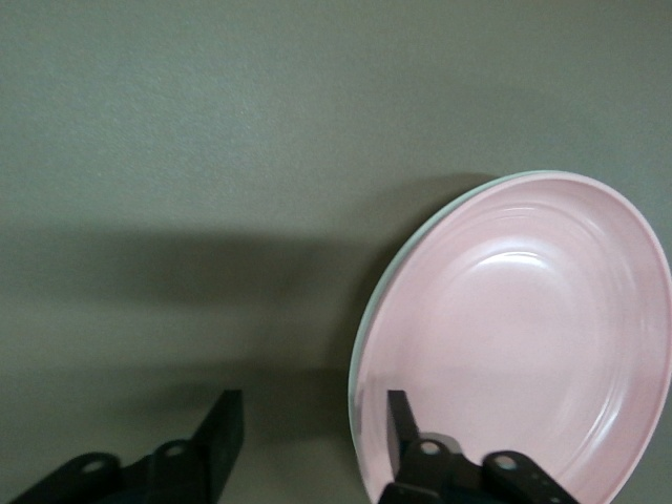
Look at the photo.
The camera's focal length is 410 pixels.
1. sideways + vertical offset from gripper axis to the pink plate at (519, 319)
Give it in inches. Answer in JSON. Use signs: + is right and down.
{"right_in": 4.2, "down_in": -0.9}
2. From where this photo was taken, how far away is the pink plate, in inches? Answer in JSON.
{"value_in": 8.6}
